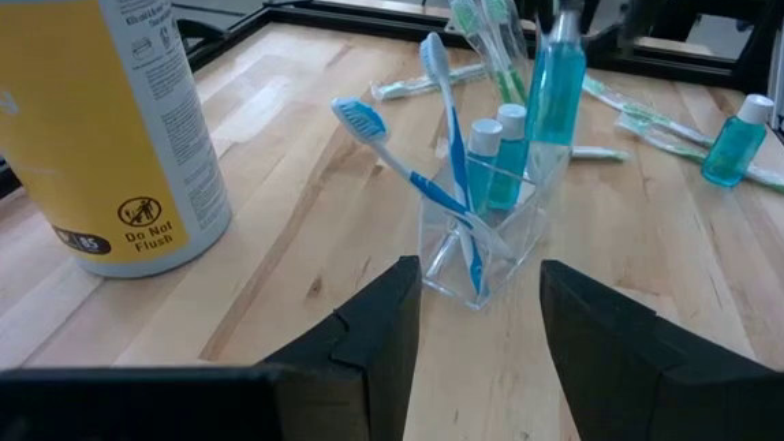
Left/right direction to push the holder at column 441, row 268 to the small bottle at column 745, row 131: right.
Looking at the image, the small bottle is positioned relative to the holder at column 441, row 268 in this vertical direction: up.
